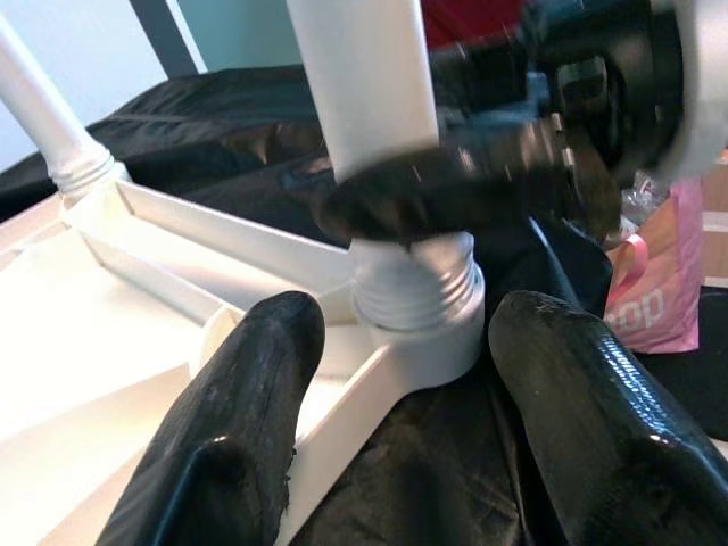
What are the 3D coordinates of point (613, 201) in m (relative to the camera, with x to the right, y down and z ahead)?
(0.065, -0.019, 0.120)

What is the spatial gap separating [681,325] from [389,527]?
81.7 cm

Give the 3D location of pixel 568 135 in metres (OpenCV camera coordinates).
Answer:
(0.053, -0.036, 0.121)

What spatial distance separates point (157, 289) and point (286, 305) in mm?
193

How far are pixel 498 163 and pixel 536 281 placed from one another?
0.091 metres

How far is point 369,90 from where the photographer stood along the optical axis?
126 millimetres

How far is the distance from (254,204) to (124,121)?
31.0 centimetres

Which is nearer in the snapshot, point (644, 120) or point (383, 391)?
point (644, 120)

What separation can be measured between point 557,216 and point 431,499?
0.099m

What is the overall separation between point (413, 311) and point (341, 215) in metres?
0.046

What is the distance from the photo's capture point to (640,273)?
2.170 feet

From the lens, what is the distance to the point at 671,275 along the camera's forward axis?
0.719 meters

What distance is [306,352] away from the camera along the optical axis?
0.290ft

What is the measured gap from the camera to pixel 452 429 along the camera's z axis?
16.7cm

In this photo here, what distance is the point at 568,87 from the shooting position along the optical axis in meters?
0.121

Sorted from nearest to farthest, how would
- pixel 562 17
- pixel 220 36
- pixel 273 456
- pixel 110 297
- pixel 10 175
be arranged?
pixel 273 456 < pixel 562 17 < pixel 110 297 < pixel 10 175 < pixel 220 36

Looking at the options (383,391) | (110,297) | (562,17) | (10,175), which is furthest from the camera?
(10,175)

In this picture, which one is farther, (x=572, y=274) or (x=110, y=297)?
(x=110, y=297)

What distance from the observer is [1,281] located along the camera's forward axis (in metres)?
0.270

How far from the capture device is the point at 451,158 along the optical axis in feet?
0.380

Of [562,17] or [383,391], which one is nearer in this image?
[562,17]

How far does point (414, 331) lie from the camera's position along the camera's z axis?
165mm

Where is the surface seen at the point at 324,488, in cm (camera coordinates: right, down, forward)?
(-1.4, 7.3, 15.6)
